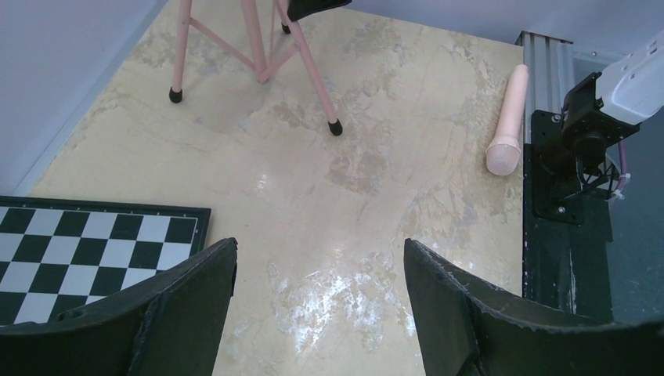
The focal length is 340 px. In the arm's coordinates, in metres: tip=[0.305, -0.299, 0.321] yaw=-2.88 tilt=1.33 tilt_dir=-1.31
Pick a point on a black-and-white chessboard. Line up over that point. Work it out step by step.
Black-and-white chessboard: at (81, 247)
Where the gripper would land: (325, 324)
Gap right in the image: about -0.311 m
Gap up in the image: about 0.086 m
Image right, in the arm's axes = (cos(yaw), sin(yaw)) = (cos(-2.88), sin(-2.88)) = (-0.966, -0.259)
Image up, in the arm's axes = (-sin(yaw), cos(yaw)) = (0.259, -0.966)
Move = gap right * image right + gap up * image up = -0.311 * (-0.966, -0.259) + 0.086 * (0.259, -0.966) = (0.323, -0.003) m
Goal = tip + move = (0.305, -0.299) + (0.323, -0.003) = (0.628, -0.302) m
Distance to move = sqrt(0.323^2 + (-0.003)^2) = 0.323 m
Lined up before moving (within 0.02 m)? 0.323 >= 0.02, so no
